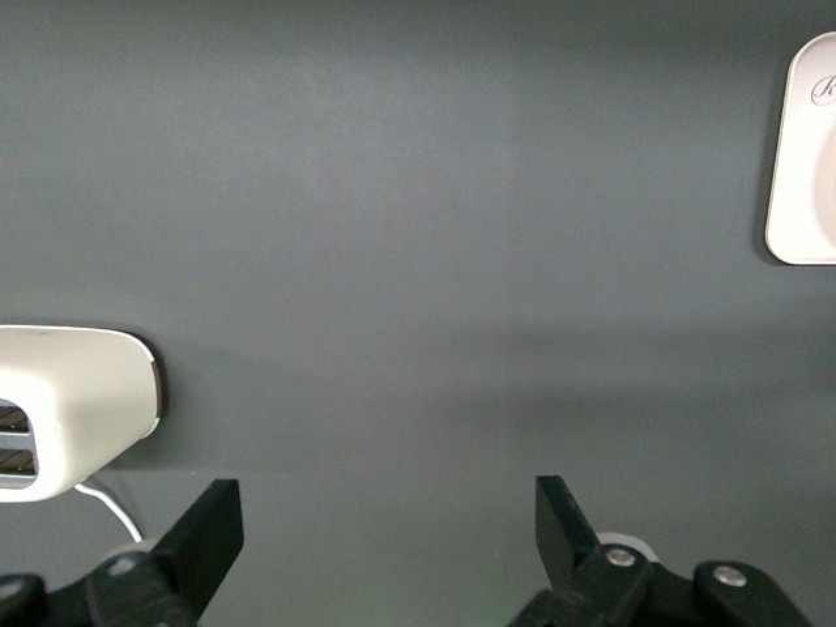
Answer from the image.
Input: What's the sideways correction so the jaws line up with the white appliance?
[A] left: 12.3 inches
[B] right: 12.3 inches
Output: A
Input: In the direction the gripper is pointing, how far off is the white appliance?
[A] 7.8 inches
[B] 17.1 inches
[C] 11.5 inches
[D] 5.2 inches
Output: C
